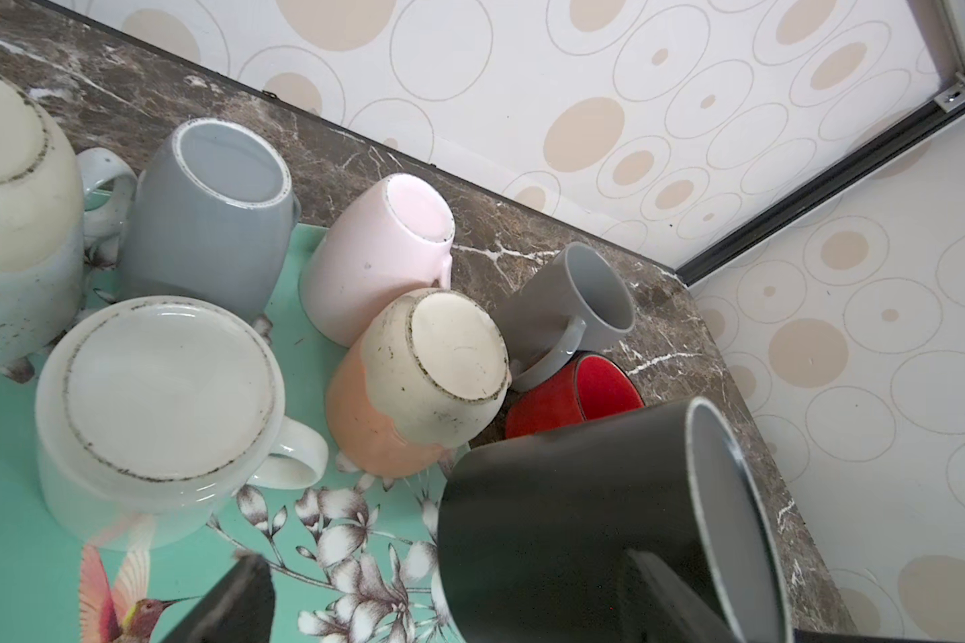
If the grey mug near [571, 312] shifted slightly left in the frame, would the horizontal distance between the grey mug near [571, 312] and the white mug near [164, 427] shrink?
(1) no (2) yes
(2)
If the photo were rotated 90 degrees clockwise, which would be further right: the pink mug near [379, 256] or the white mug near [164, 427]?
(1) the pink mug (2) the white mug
(1)
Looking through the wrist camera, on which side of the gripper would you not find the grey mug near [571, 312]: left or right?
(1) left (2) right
(1)
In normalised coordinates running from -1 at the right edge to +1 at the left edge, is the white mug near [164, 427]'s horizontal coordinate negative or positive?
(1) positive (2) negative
(1)
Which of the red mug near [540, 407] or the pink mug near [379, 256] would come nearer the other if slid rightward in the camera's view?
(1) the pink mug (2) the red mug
(1)
